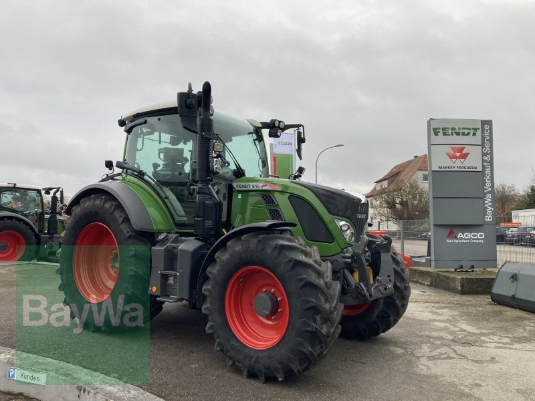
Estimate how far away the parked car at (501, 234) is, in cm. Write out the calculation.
Opposite edges: (500, 226), (499, 243)
True size ≈ 37.2 cm
Size in pixels = √((500 − 499)² + (243 − 226)²) = 17 px
Focal length ≈ 440 px
Distance from the camera = focal length × true size ÷ size in pixels = 440 × 37.2 ÷ 17 = 962.8 cm
